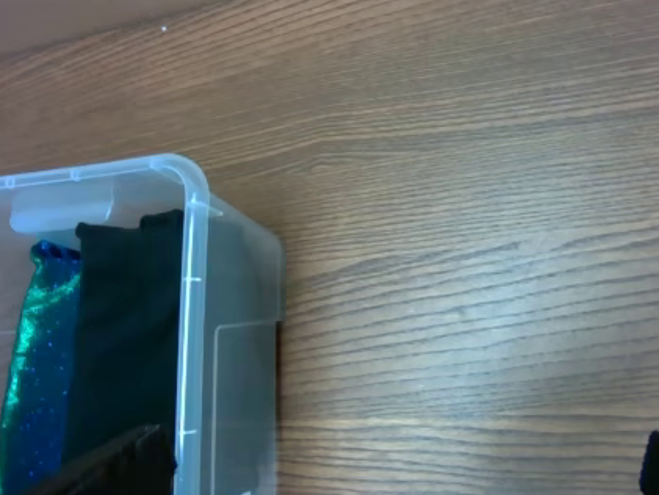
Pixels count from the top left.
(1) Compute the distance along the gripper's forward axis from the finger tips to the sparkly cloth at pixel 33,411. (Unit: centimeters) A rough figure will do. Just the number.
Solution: 24
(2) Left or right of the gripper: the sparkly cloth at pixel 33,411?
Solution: left
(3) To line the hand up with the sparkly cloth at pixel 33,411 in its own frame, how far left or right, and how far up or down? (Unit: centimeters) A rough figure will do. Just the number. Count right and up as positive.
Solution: (-30, -20)
